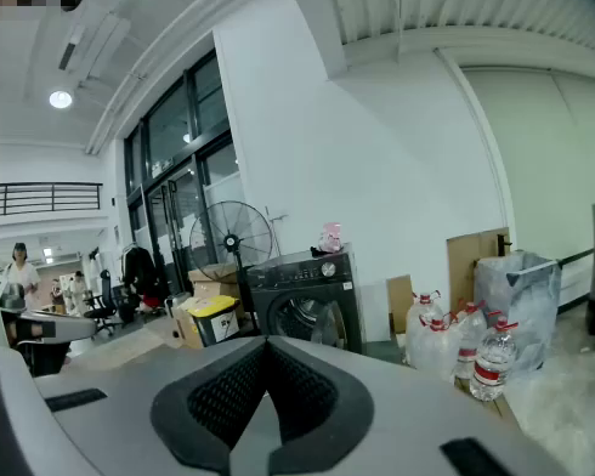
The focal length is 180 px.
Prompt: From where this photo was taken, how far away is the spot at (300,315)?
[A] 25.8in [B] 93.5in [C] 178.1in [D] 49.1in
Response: [D]

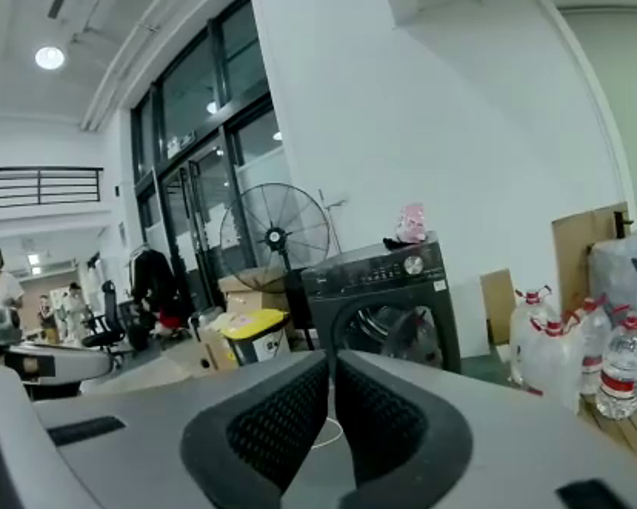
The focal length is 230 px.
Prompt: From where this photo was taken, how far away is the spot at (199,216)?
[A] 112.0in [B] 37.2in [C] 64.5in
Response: [A]

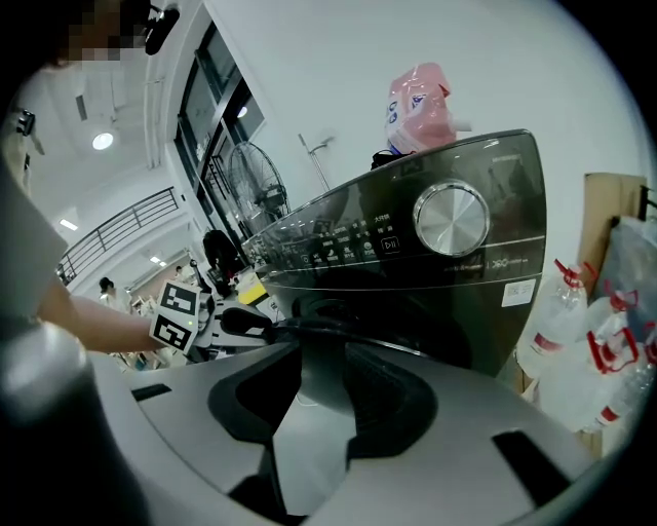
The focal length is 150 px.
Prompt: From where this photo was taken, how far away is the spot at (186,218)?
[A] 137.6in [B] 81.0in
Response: [A]

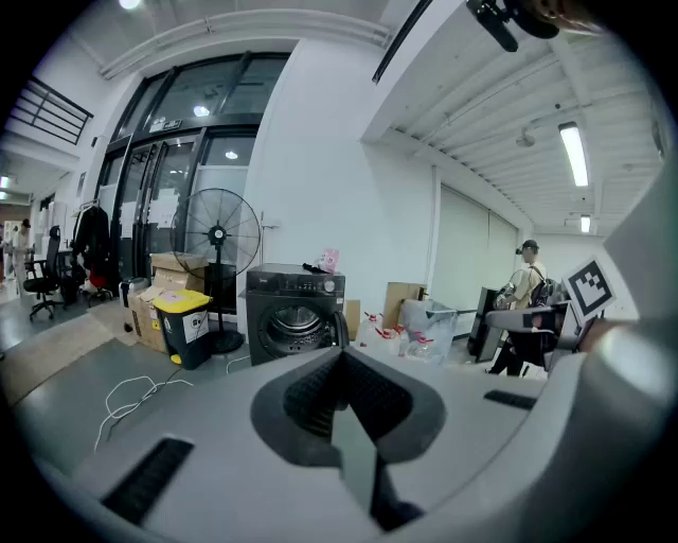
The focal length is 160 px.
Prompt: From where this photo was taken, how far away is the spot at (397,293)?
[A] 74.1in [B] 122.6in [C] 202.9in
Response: [A]

